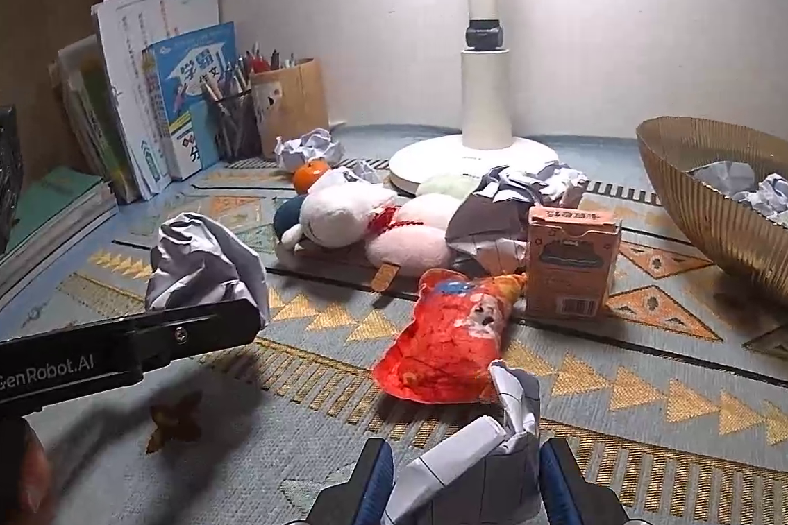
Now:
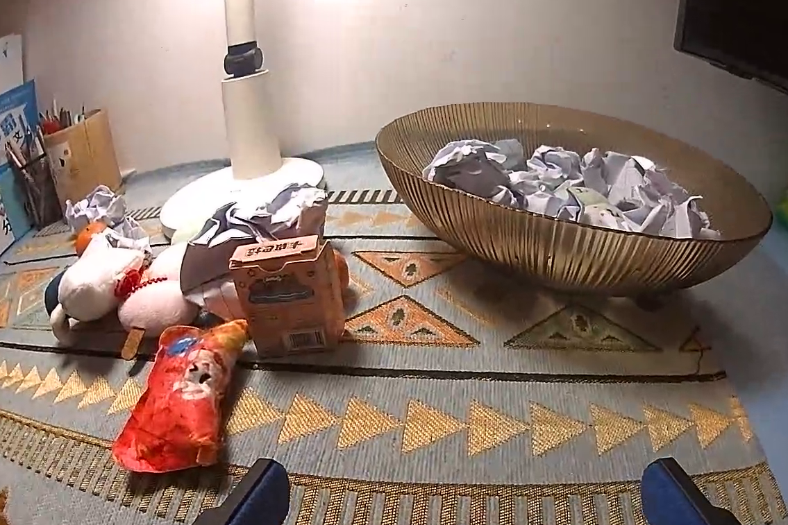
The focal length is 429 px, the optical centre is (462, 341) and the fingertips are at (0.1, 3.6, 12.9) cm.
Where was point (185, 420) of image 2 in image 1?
[473, 356]
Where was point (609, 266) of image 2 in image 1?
out of view
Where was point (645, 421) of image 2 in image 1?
out of view
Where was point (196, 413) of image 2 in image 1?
[485, 352]
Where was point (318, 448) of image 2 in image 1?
[592, 406]
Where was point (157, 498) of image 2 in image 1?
[415, 428]
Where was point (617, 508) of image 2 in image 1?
out of view
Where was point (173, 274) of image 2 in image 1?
[435, 221]
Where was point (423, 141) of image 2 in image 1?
[677, 147]
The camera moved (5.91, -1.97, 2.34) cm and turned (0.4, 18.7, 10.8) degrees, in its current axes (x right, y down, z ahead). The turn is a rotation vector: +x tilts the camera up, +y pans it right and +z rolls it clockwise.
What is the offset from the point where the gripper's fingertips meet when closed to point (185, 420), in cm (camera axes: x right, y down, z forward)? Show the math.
Same point in image 1: (473, 356)
Lens distortion: too large to triangulate
Estimated depth ~ 14.0 cm
Right of the camera ~ -10.9 cm
Down from the camera ~ 3.1 cm
Offset = (right, down, depth) - fingertips = (-10.9, 3.1, 14.0) - (0.1, 3.6, 12.9) = (-11.0, -0.5, 1.1) cm
Between the fingers? no
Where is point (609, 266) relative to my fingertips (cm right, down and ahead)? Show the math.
Same point in image 1: out of view, so can't triangulate
Estimated depth ~ 17.7 cm
Right of the camera ~ 6.4 cm
Down from the camera ~ -3.2 cm
Offset = (right, down, depth) - fingertips = (6.4, -3.2, 17.7) - (0.1, 3.6, 12.9) = (6.3, -6.8, 4.8) cm
Between the fingers? no
